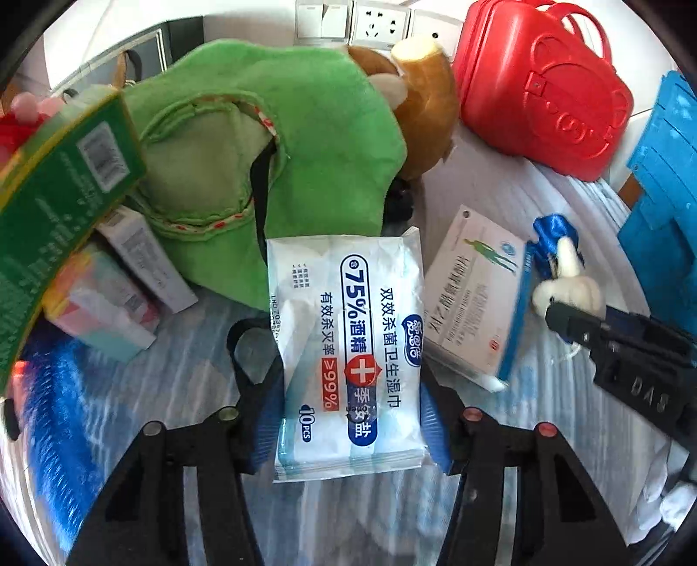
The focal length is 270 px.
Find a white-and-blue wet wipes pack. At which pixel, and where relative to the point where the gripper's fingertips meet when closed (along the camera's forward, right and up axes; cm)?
(349, 348), offset (-2.6, 0.1, 1.3)

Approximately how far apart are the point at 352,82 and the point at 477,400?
185 mm

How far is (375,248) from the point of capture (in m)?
0.109

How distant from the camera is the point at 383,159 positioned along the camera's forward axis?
0.407 ft

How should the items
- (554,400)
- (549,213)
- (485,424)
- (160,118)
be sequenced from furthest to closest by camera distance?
(549,213)
(554,400)
(160,118)
(485,424)

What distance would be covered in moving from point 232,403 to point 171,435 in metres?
0.056

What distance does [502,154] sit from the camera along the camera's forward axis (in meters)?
0.273

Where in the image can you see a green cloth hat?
(265, 140)

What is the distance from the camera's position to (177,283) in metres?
0.130

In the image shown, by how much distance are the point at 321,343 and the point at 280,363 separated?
19mm

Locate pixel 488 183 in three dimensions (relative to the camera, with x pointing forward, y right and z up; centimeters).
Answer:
(22.6, 14.1, 11.0)

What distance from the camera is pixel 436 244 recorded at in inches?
6.79

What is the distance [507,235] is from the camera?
171 millimetres

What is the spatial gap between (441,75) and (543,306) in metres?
0.162

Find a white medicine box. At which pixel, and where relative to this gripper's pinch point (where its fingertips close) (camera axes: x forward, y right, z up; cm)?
(474, 304), offset (1.2, 7.4, 2.8)

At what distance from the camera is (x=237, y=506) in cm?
4.2

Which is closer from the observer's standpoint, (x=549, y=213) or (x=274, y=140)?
(x=274, y=140)

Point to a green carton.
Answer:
[56, 208]

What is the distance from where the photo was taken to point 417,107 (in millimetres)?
137

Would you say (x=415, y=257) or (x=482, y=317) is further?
(x=482, y=317)

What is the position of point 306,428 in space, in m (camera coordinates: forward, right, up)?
(0.099, -0.017, -0.055)
